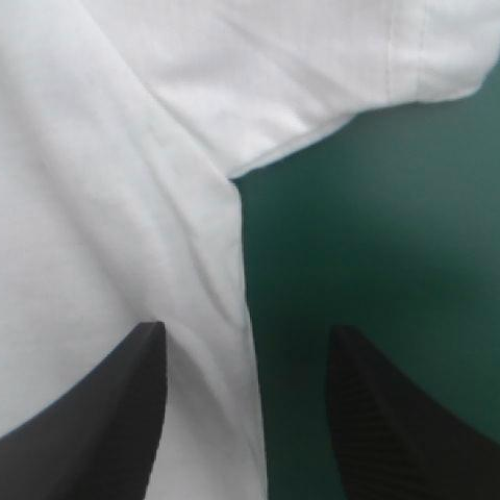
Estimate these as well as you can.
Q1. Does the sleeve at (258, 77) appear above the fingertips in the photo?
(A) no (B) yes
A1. B

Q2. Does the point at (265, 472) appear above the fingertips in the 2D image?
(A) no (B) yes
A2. A

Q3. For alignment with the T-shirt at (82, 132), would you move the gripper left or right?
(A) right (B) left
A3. B

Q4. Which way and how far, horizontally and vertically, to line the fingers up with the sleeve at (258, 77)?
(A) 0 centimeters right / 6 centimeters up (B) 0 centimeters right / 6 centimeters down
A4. A

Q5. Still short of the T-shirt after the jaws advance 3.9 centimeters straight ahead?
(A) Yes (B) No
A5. B

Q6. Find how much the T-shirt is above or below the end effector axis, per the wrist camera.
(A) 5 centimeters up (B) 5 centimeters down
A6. A

